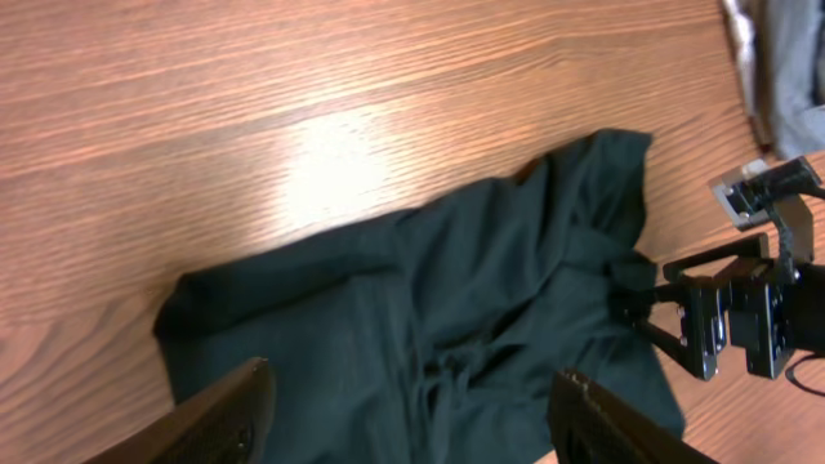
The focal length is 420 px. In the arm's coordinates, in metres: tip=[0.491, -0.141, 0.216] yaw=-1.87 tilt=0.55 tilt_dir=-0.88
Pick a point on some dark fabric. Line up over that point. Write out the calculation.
Dark fabric: pixel (417, 316)
Going straight down, the gripper lands at: (315, 276)
Error right in the picture: about 0.077 m
Error up in the picture: about -0.032 m
Picture right, in the arm's axes = (cos(yaw), sin(yaw)) = (cos(-1.87), sin(-1.87)) = (-0.295, -0.956)
Picture up, in the arm's axes = (-sin(yaw), cos(yaw)) = (0.956, -0.295)
Move = error right * picture right + error up * picture up = 0.077 * (-0.295, -0.956) + (-0.032) * (0.956, -0.295) = (-0.053, -0.064) m
Goal = tip + move = (0.491, -0.141) + (-0.053, -0.064) = (0.438, -0.205) m
Distance to move = sqrt((-0.053)^2 + (-0.064)^2) = 0.083 m
Lined up before moving (within 0.02 m)? 0.083 >= 0.02, so no
